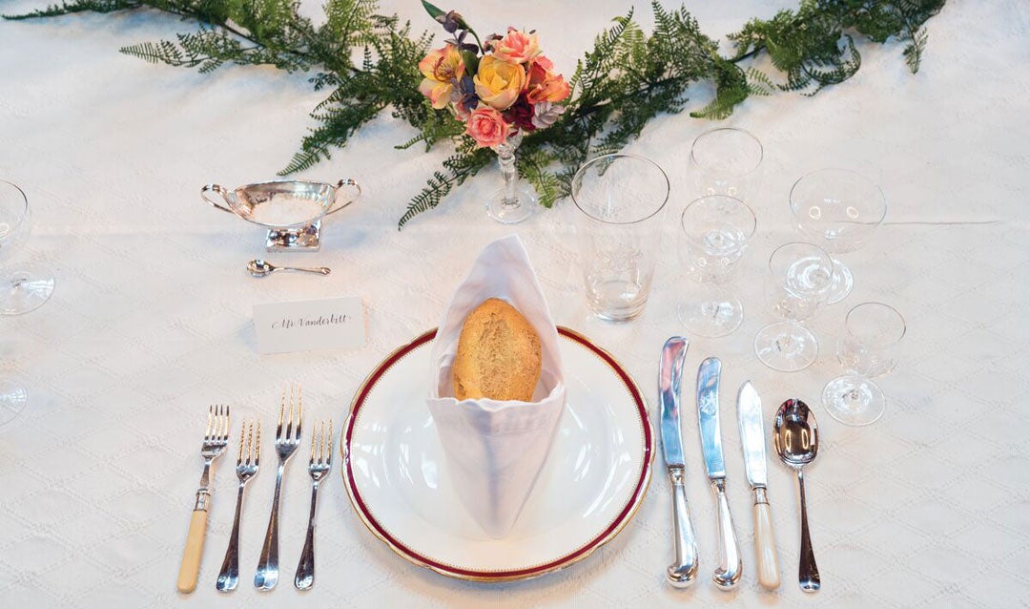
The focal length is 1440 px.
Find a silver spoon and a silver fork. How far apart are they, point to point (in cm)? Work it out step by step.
Silver spoon: at (799, 455), depth ≈ 127.9 cm
Silver fork: at (283, 451), depth ≈ 128.9 cm
Gap across the image ≈ 45.9 cm
Depth gap = 128.9 - 127.9 = 1.0 cm
Total distance = sqrt(gap across the image^2 + depth gap^2) = sqrt(45.9^2 + 1.0^2) = 45.9 cm
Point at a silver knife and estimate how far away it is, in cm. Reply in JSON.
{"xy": [677, 464], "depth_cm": 126.3}
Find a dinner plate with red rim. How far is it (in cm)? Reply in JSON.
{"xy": [556, 500], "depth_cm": 123.1}
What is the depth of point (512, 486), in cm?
116.7
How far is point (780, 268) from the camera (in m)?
1.34
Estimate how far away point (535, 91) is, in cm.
130.8
